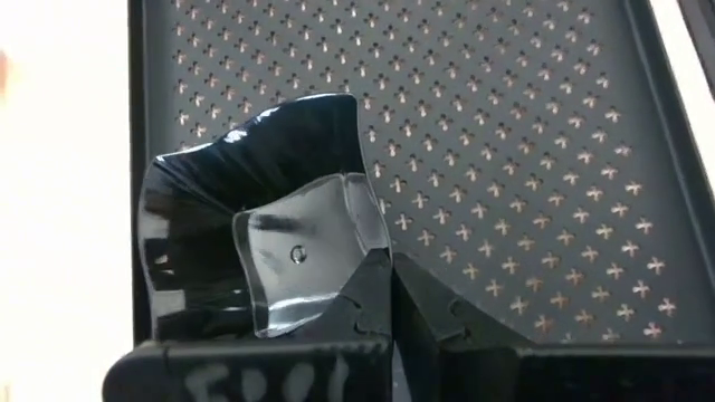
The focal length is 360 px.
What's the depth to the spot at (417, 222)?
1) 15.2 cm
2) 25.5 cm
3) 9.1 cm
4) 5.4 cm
1
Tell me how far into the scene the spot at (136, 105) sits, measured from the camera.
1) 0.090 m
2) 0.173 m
2
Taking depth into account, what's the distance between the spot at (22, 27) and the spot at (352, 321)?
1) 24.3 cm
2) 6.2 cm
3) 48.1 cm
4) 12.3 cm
1
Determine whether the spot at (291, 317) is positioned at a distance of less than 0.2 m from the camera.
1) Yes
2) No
1
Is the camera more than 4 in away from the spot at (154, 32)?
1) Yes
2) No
1
